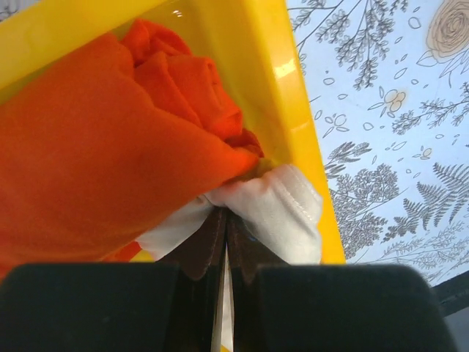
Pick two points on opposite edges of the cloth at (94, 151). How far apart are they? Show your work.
Real size ≈ 6.9 cm
Endpoints: (43, 74), (146, 231)
Size in the image = √((146 - 43)² + (231 - 74)²) = 188 px
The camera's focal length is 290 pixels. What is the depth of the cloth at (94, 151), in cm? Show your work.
Distance = focal length · real size / size in the image = 290 · 6.9 / 188 = 10.6 cm
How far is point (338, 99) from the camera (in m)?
0.175
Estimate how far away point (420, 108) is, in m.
0.197
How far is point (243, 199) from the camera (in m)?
0.111
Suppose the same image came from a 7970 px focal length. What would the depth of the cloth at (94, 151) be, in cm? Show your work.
Distance = focal length · real size / size in the image = 7970 · 6.9 / 188 = 292.5 cm
